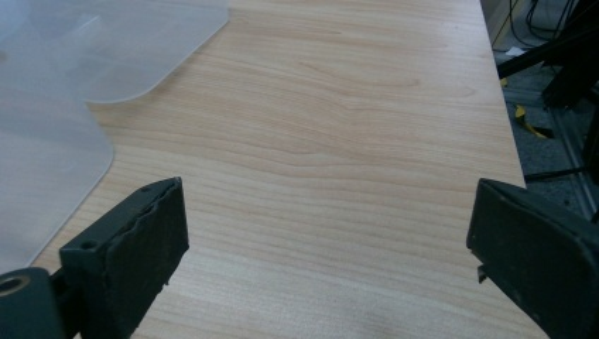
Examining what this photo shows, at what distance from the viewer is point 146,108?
0.22m

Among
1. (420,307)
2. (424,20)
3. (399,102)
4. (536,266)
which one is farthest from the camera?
(424,20)

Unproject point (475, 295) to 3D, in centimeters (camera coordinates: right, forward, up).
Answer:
(8.3, 14.3, -6.0)

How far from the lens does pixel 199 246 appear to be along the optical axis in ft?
0.52

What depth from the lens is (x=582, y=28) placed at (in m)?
0.99

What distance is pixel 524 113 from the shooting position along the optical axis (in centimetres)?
113.5

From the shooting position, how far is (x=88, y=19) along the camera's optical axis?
30.2 cm

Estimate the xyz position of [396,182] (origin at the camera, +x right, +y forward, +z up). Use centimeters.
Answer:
(5.8, 18.3, -0.8)

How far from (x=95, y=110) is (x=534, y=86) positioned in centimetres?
152.9

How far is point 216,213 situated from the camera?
0.557 ft

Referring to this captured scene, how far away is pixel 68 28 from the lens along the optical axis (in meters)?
0.29

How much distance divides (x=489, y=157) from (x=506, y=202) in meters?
0.14

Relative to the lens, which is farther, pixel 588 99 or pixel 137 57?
pixel 588 99

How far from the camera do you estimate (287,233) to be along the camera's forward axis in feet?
0.53

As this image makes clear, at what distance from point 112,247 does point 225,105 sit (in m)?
0.18

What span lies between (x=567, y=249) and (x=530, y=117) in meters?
1.35

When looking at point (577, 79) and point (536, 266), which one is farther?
point (577, 79)

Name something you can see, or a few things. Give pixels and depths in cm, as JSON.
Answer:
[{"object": "box", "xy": [44, 157], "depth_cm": 17.0}]
